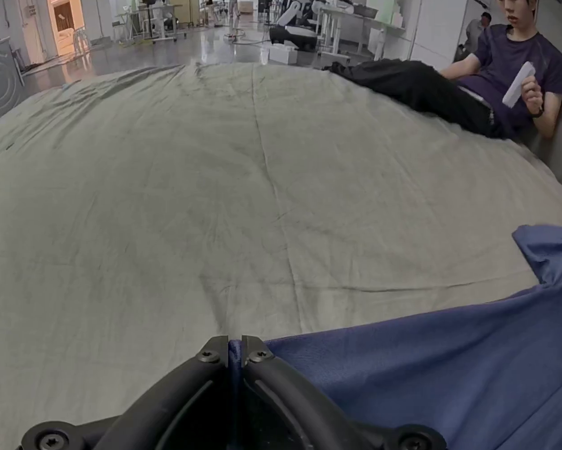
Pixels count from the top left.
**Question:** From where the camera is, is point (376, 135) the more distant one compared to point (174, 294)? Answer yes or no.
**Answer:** Yes

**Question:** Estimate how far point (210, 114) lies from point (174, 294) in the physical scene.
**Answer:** 39.4 centimetres

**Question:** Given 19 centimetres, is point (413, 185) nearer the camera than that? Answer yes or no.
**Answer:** No

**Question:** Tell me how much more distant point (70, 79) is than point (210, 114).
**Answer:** 199.5 centimetres

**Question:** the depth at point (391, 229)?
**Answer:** 31.9 centimetres

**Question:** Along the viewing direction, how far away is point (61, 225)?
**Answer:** 23.5 centimetres

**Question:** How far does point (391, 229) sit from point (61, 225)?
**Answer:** 42.2 centimetres

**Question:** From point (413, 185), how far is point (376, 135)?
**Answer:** 16.2 centimetres

